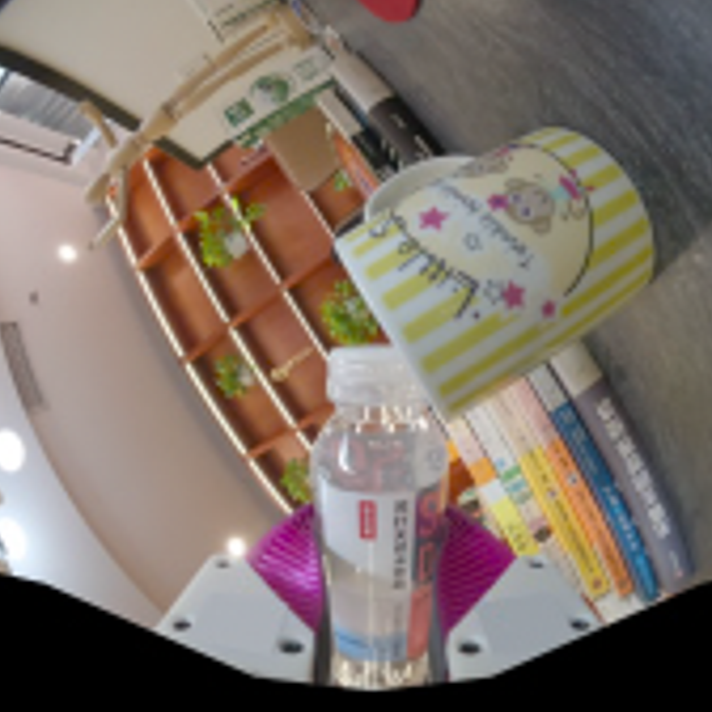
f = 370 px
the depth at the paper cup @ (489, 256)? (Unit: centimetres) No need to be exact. 9
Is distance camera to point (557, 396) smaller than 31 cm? yes
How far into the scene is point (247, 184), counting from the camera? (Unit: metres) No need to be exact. 2.21
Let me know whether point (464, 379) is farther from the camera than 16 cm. no
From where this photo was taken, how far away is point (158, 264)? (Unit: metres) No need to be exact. 2.46
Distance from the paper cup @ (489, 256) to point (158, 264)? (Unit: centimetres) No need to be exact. 289
